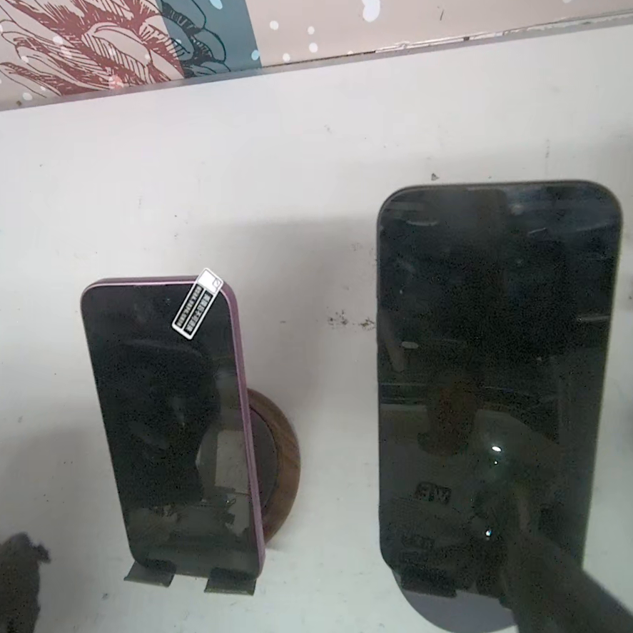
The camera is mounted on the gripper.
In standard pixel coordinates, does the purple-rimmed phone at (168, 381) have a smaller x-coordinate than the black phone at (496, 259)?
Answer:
Yes
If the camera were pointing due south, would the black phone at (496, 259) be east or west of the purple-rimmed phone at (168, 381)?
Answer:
West
